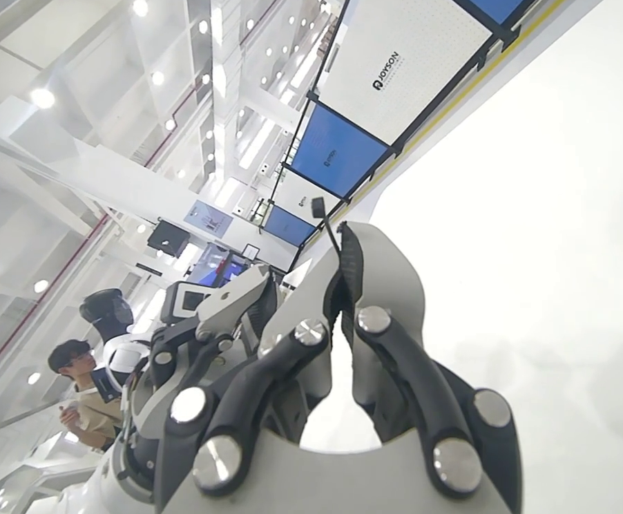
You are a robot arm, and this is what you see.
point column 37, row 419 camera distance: 533.7 centimeters.
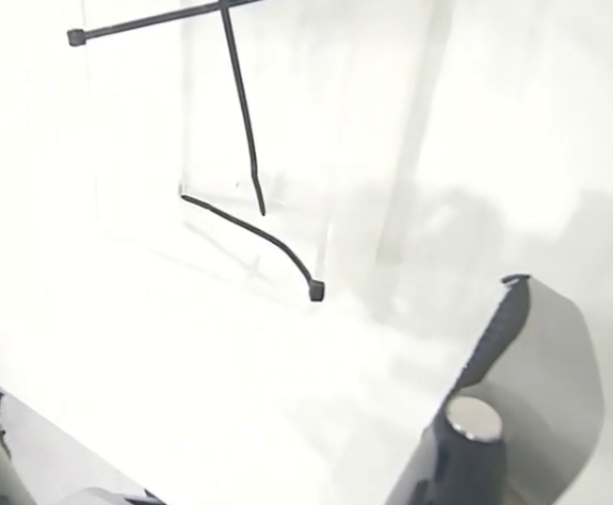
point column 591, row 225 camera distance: 13.1 centimeters.
